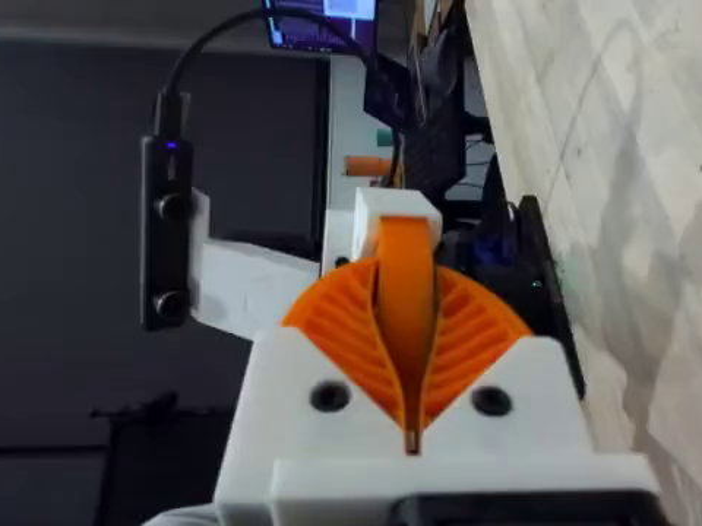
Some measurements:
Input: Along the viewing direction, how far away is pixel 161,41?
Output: ~312.7 cm
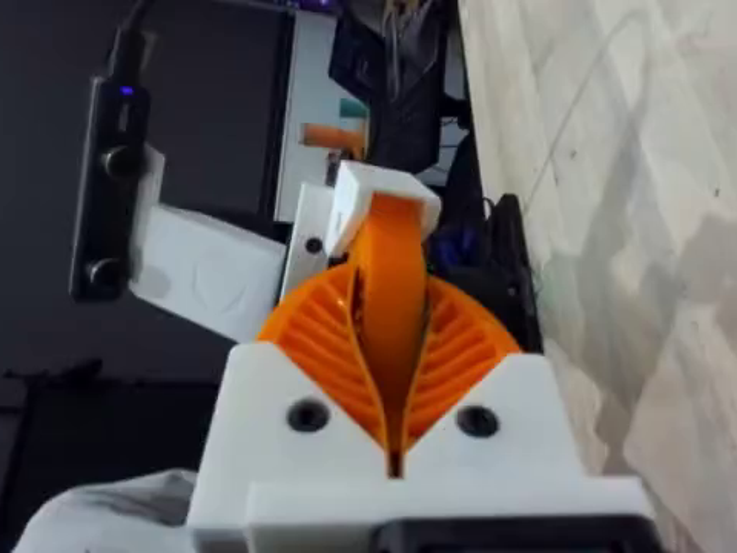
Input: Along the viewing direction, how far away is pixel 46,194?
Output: ~232.8 cm
